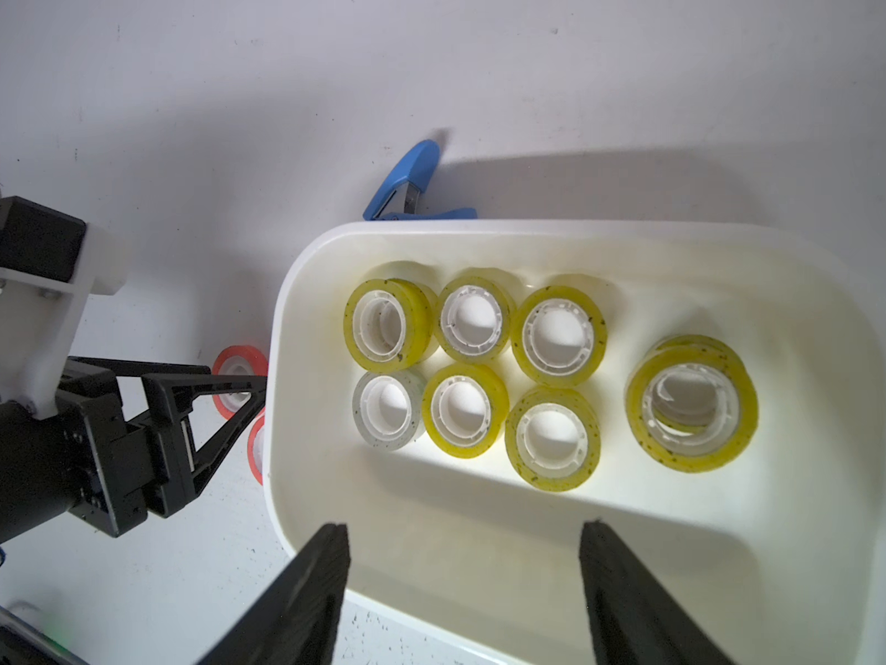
claw alignment to the storage box at (295, 277)	left: 8.6 centimeters / up: 2.5 centimeters
claw alignment to the blue clip at (405, 185)	left: 3.4 centimeters / up: 6.0 centimeters
